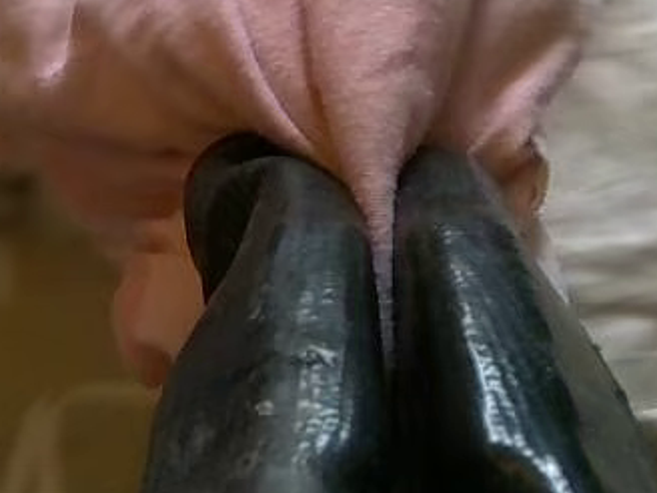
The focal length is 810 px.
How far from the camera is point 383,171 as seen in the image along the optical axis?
7.8 centimetres

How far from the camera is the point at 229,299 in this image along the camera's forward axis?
6.5cm

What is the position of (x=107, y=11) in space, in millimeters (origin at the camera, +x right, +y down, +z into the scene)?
(-31, -33, 109)

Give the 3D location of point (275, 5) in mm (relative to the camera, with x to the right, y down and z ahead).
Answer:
(-6, -28, 91)

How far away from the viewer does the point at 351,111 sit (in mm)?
80

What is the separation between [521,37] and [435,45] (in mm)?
19

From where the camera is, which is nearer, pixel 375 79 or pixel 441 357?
pixel 441 357

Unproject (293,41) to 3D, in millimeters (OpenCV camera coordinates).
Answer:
(-4, -23, 87)

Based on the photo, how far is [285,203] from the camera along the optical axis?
2.88 inches

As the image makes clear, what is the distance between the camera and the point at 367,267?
69 millimetres

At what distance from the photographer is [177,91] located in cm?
10.1

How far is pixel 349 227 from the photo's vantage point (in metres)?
0.071

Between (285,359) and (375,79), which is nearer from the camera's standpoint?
(285,359)

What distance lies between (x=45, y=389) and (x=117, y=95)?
0.215 metres

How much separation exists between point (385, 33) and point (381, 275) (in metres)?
0.027

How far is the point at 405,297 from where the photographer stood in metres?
0.068

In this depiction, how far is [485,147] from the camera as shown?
0.313 feet

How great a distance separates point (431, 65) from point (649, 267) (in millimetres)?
300

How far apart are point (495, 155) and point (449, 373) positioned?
4.3cm
